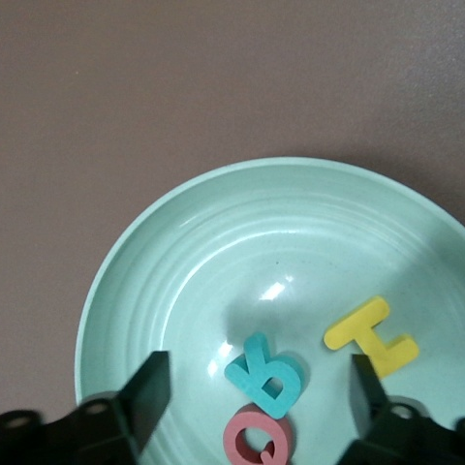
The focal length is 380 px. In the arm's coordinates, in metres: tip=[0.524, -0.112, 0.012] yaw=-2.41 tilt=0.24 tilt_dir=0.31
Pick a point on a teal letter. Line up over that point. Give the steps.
Teal letter: at (266, 375)
Going straight down, the gripper lands at: (266, 371)
Error right in the picture ≈ 0.001 m
Error up in the picture ≈ -0.002 m
Picture right, in the arm's axes = (cos(yaw), sin(yaw)) = (cos(-2.41), sin(-2.41)) = (-0.744, -0.668)
Picture up, in the arm's axes = (-sin(yaw), cos(yaw)) = (0.668, -0.744)
Move = error right · picture right + error up · picture up = 0.001 · (-0.744, -0.668) + (-0.002) · (0.668, -0.744) = (-0.002, 0.001) m
New position = tip + move = (0.524, -0.112) + (-0.002, 0.001) = (0.522, -0.111) m
Length of the move = √((-0.002)² + 0.001²) = 0.002 m
Lined up to begin with (within 0.02 m)? 0.002 < 0.02, so yes
